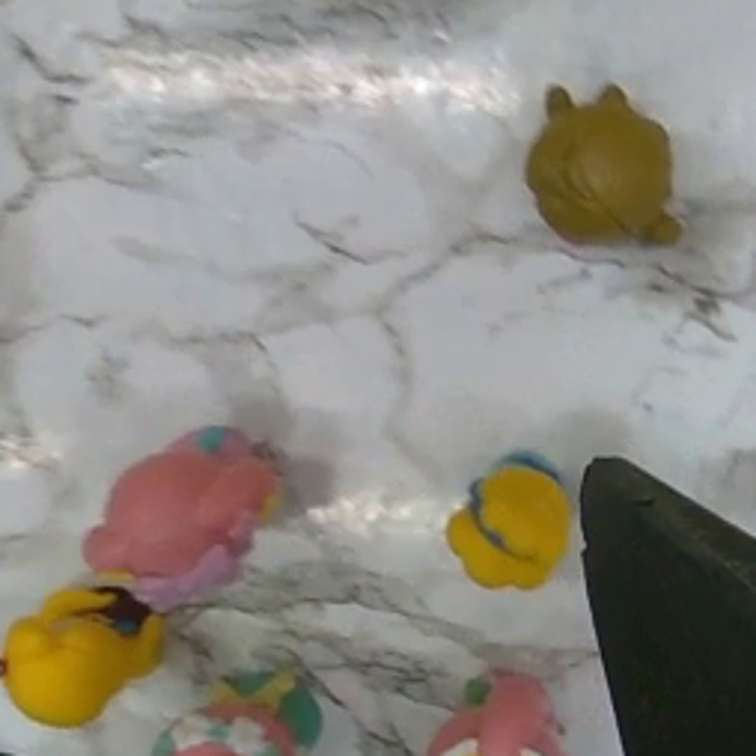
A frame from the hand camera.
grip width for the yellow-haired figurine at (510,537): 2.9 cm
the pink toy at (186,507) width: 4.0 cm
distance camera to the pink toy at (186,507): 32.2 cm
